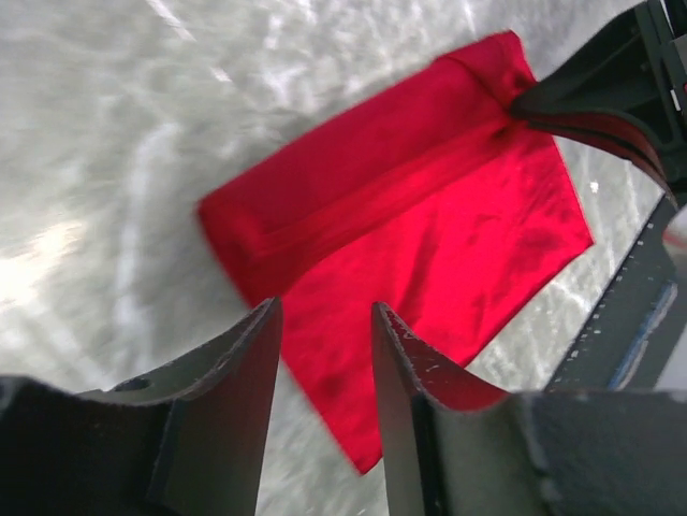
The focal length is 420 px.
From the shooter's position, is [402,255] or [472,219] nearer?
[402,255]

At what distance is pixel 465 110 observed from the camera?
26.1cm

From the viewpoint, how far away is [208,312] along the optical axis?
208 millimetres

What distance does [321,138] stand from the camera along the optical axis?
22.4 centimetres

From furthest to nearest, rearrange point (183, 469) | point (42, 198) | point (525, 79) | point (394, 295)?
point (525, 79), point (394, 295), point (42, 198), point (183, 469)

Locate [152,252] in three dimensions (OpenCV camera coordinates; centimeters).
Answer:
(-8.8, -0.4, 19.5)

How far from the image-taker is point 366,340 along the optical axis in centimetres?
24.5

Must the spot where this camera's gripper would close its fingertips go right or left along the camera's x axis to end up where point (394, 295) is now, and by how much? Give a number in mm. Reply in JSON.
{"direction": "right", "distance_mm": 37}

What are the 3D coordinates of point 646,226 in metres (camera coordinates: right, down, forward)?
(0.271, -0.031, 0.370)

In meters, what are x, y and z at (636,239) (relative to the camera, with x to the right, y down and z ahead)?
(0.260, -0.019, 0.367)

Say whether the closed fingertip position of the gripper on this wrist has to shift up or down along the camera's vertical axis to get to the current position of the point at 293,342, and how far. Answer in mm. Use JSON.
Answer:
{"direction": "down", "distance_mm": 26}

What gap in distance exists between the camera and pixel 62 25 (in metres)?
0.174

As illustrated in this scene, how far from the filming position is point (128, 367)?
194mm

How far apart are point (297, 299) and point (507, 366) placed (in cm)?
17.2

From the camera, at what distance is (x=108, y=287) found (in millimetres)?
188

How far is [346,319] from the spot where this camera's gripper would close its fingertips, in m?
0.092

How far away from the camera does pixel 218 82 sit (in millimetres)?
203

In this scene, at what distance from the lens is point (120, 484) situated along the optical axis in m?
0.050

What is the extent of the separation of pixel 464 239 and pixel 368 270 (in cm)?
7.3

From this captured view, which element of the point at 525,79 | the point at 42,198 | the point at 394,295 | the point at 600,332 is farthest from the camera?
the point at 600,332

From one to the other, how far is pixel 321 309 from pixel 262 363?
119mm

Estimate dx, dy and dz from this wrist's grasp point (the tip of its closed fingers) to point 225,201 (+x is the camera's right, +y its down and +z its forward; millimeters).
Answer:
(-50, -46, 53)

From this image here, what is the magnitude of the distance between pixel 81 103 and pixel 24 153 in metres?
0.031

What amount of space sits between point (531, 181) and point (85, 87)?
0.272 meters

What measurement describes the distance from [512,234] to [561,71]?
0.344ft

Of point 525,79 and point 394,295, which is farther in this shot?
point 525,79

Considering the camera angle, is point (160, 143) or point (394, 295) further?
point (394, 295)
